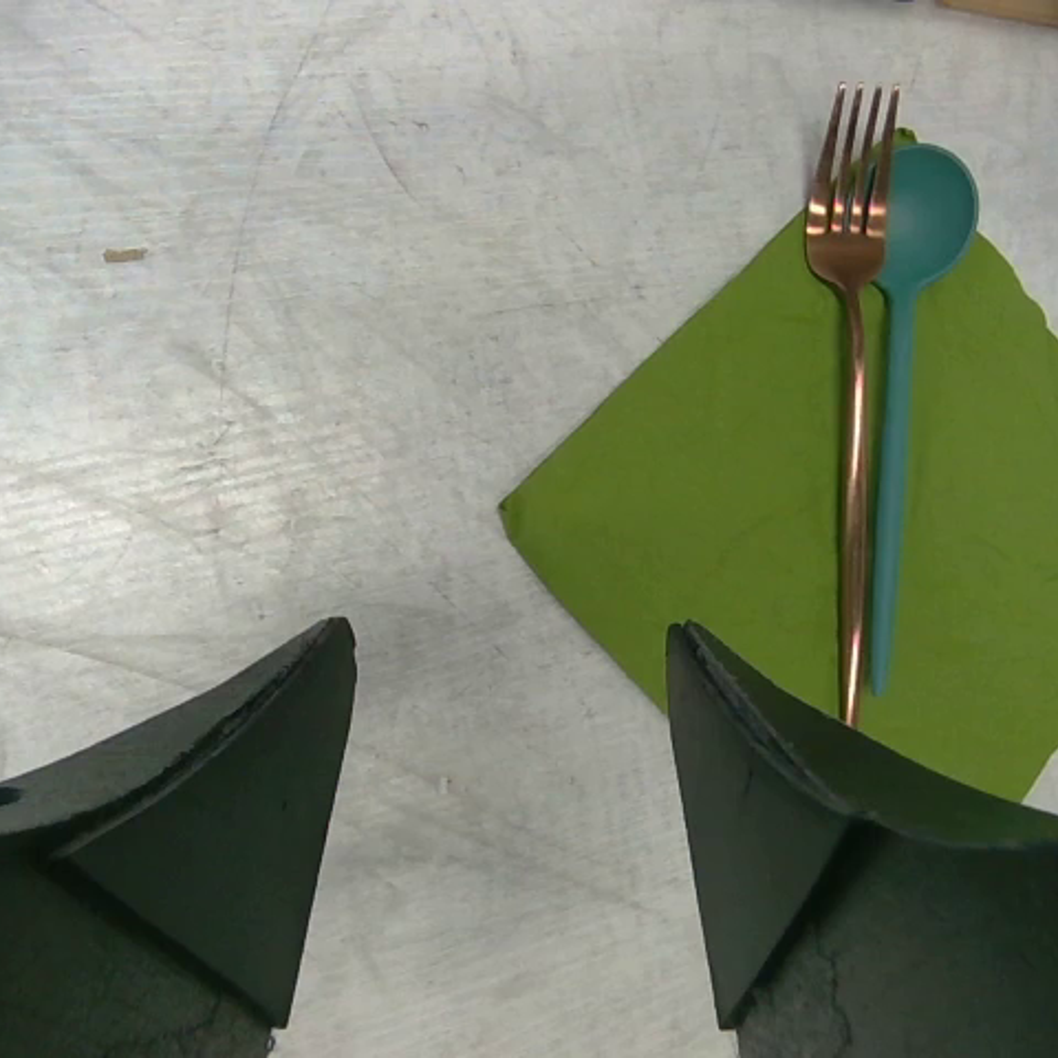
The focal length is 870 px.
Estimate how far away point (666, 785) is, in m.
0.268
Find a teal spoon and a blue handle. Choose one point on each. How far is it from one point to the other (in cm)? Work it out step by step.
Teal spoon: at (931, 186), depth: about 28.2 cm
Blue handle: at (902, 298), depth: about 28.6 cm
Gap across the image: about 3.7 cm
Depth gap = 28.6 - 28.2 = 0.4 cm
Straight-line distance = sqrt(gap across the image^2 + depth gap^2) = sqrt(3.7^2 + 0.4^2) = 3.7 cm
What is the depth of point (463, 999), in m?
0.250
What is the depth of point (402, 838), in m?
0.246
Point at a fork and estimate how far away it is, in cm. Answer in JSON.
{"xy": [847, 203], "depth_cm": 28.1}
